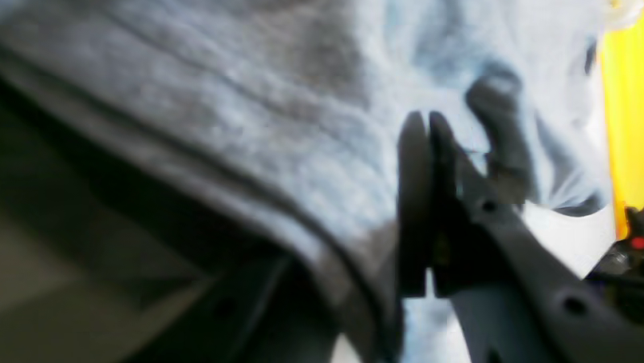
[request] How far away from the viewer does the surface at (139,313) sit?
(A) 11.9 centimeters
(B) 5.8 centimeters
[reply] A
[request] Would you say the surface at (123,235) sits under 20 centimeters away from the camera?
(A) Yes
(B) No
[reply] A
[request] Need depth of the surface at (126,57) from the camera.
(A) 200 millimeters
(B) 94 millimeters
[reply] B
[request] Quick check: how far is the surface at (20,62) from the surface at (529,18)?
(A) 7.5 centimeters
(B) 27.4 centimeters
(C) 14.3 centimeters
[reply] B
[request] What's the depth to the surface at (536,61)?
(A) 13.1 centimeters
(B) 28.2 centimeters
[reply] B
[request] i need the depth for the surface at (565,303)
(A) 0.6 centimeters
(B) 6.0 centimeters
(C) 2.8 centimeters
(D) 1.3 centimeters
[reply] B
